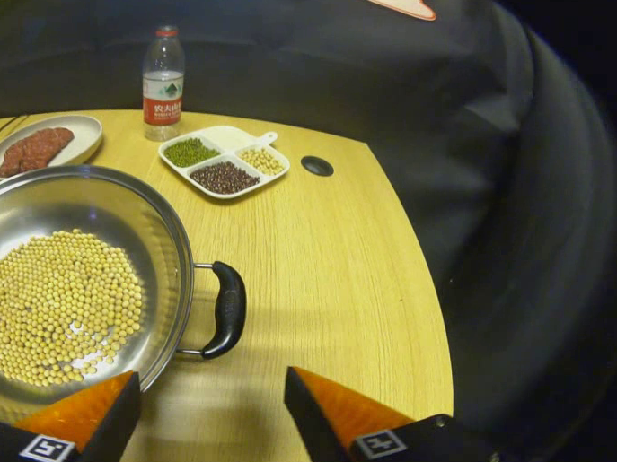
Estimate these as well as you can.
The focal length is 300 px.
**Estimate the real-world distance between the spot at <125, 152> and the spot at <229, 97>. Give it in cm.**
24.8 centimetres.

**Calculate the distance from the spot at <105, 236> to the spot at <127, 258>. Give it in cm.**
3.9 centimetres.

**Which is the closer of the two, the spot at <229, 97> or the spot at <58, 383>?**
The spot at <58, 383>.

**From this vantage point, how far off is the spot at <182, 118>, in cm?**
48.3 centimetres.

